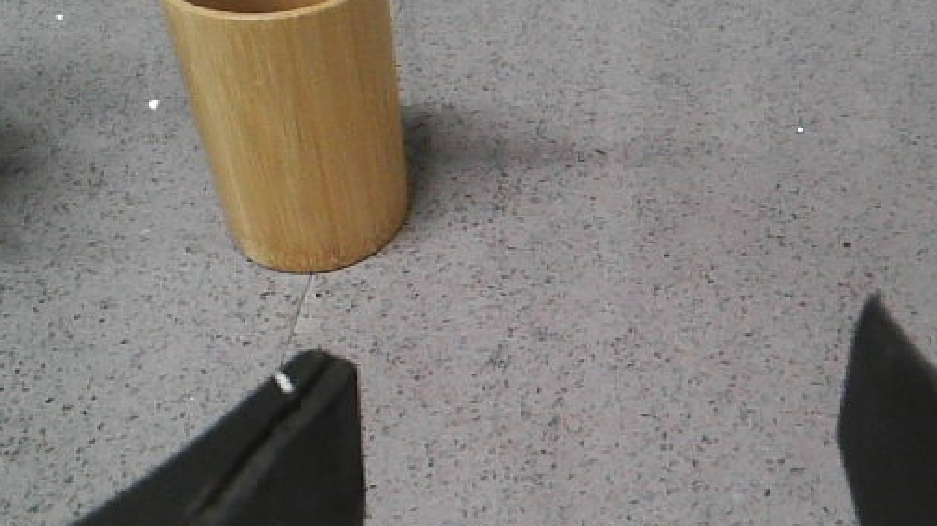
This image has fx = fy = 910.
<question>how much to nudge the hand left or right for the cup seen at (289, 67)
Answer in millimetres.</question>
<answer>left by 107</answer>
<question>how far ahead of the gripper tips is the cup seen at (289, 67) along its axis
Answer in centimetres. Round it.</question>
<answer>22</answer>
